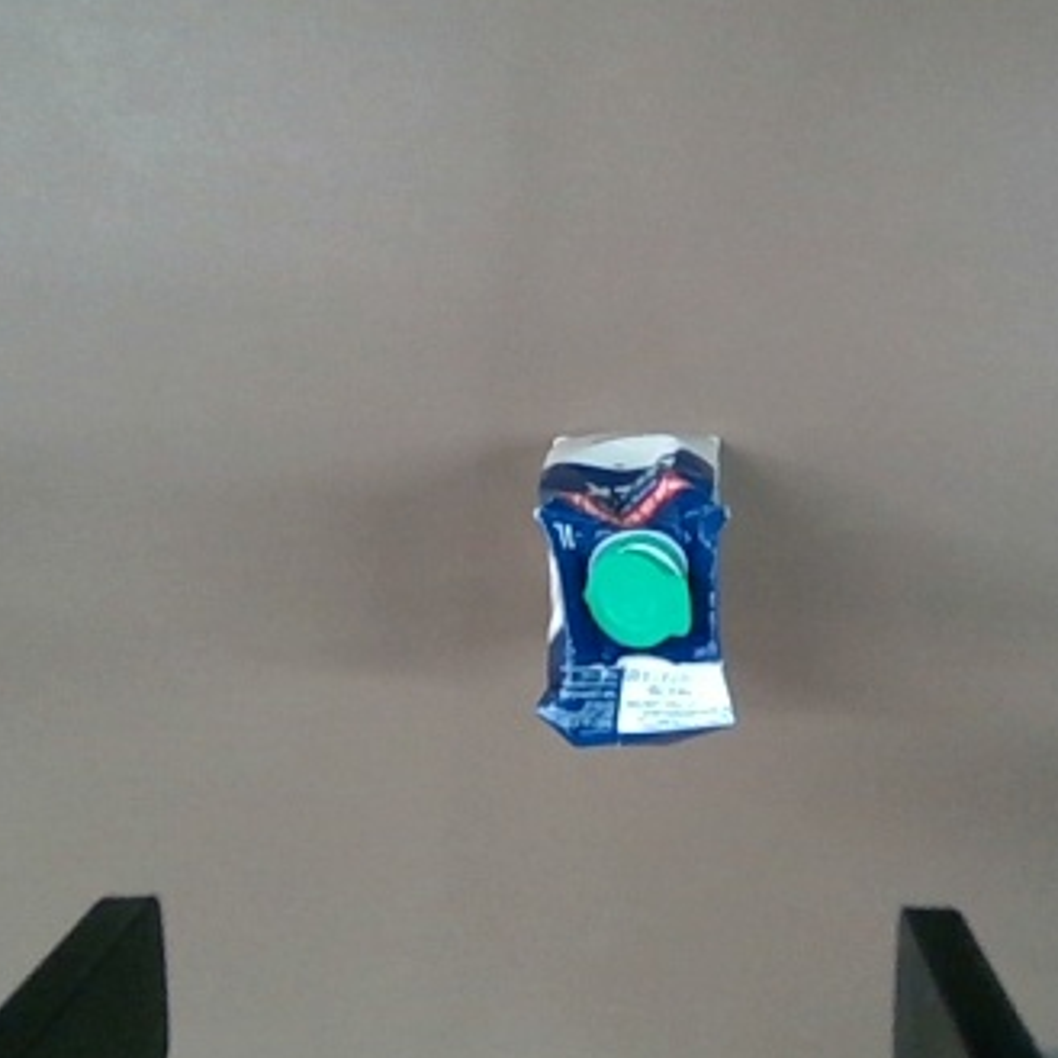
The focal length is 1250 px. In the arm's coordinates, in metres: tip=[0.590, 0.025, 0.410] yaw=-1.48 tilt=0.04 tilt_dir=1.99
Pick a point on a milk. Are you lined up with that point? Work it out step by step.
Milk: pixel (638, 593)
Going straight down, the gripper lands at: (610, 578)
Gap right in the image ~ 0.010 m
Gap up in the image ~ -0.004 m
Image right, in the arm's axes = (cos(yaw), sin(yaw)) = (cos(-1.48), sin(-1.48)) = (0.091, -0.996)
Image up, in the arm's axes = (-sin(yaw), cos(yaw)) = (0.996, 0.091)
Move = gap right * image right + gap up * image up = 0.010 * (0.091, -0.996) + (-0.004) * (0.996, 0.091) = (-0.003, -0.010) m
New position = tip + move = (0.590, 0.025) + (-0.003, -0.010) = (0.587, 0.015) m
Length of the move = sqrt((-0.003)**2 + (-0.010)**2) = 0.010 m
Lined up (within 0.02 m)? 0.010 < 0.02, so yes
